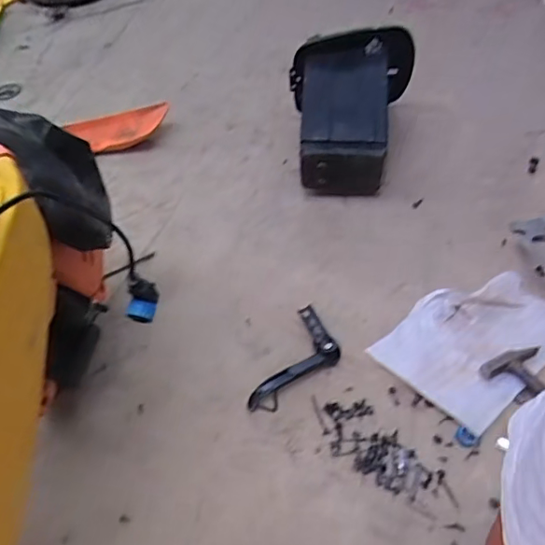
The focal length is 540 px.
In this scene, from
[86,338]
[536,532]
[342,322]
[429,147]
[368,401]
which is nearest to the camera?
[536,532]

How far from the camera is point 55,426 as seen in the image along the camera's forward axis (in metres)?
0.941

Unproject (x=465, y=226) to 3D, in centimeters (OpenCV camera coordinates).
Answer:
(42.9, -10.3, 120.0)

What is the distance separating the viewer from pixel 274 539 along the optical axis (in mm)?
810

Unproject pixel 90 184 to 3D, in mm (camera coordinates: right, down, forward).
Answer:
(-264, -128, 781)

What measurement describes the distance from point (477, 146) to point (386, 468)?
0.977 meters

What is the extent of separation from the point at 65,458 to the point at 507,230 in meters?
0.993

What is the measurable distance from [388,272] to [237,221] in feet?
1.178

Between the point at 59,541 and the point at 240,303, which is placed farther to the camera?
the point at 240,303

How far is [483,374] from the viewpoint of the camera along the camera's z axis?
0.944 metres

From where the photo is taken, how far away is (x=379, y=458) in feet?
2.880

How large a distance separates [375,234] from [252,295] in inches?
12.97

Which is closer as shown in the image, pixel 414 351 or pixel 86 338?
pixel 86 338

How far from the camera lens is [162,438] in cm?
92.1

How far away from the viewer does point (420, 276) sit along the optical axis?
1.127m

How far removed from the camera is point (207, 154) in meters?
1.423

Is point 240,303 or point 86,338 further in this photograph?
point 240,303

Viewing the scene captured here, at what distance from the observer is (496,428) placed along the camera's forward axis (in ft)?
2.949

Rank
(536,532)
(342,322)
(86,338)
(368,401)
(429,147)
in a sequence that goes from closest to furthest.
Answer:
(536,532)
(86,338)
(368,401)
(342,322)
(429,147)

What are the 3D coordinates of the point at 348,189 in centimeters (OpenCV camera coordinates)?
(18.1, -19.7, 128.4)

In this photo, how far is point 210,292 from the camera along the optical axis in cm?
110.9

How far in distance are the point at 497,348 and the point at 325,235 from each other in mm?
438

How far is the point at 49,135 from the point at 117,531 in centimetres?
59.2
